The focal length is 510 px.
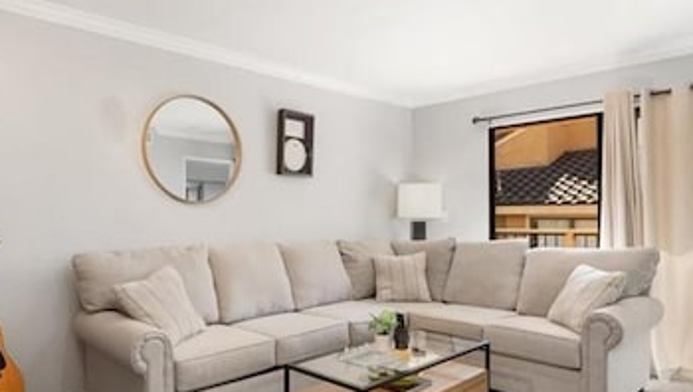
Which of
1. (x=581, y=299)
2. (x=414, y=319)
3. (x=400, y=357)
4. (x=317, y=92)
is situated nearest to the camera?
(x=400, y=357)

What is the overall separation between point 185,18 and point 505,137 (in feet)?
9.99

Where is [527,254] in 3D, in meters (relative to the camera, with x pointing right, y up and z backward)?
(1.30, -0.42, -3.66)

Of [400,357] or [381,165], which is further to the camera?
[381,165]

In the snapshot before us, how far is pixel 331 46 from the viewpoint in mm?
3665

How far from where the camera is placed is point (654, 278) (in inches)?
135

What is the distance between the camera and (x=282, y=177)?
162 inches

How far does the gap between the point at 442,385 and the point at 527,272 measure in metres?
1.38

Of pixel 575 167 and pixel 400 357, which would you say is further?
pixel 575 167

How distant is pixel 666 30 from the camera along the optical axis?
135 inches

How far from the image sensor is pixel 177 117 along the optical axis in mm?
3469

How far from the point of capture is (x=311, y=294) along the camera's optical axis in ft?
12.2

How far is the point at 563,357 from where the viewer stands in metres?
2.75

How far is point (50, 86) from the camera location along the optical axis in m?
2.91

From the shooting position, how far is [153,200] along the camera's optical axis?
3.33m

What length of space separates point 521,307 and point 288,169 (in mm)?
2033

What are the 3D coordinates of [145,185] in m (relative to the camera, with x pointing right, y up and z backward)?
(-1.31, 0.07, -3.30)

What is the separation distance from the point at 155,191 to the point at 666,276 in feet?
11.7

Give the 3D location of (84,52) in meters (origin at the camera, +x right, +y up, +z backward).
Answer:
(-1.57, 0.85, -3.04)

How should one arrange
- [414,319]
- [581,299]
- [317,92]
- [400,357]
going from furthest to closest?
[317,92], [414,319], [581,299], [400,357]

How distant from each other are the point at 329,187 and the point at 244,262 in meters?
1.33

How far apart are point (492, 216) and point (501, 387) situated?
2043mm

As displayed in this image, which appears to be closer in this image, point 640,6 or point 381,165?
point 640,6
